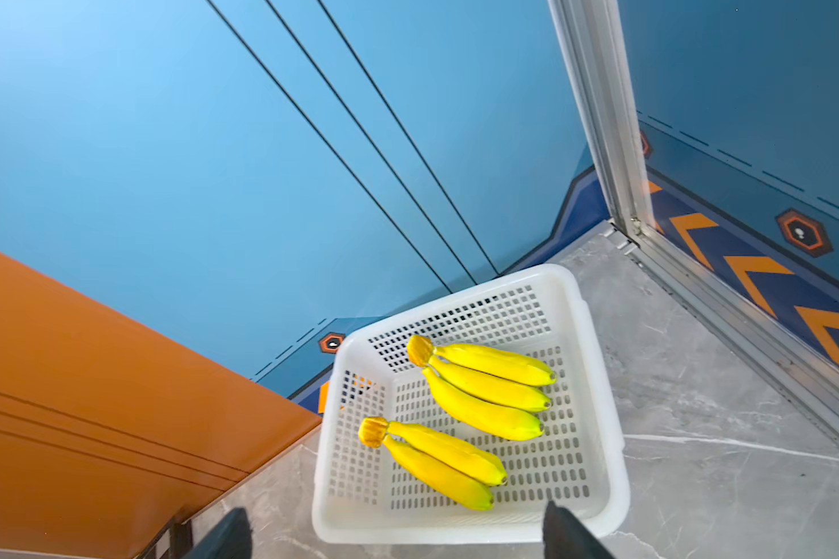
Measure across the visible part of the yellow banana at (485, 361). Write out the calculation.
Physical size ≈ 20.0 cm
Edge pixels: (407, 348), (555, 374)
Apparent size = sqrt((555 - 407)^2 + (374 - 348)^2) = 150 px
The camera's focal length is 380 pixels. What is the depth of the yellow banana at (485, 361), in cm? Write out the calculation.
Depth = focal length * physical size / apparent size = 380 * 20.0 / 150 = 50.7 cm
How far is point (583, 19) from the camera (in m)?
0.363
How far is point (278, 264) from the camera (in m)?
0.495
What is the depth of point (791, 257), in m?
0.333
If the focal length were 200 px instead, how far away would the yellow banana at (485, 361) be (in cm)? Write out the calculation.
Depth = focal length * physical size / apparent size = 200 * 20.0 / 150 = 26.7 cm
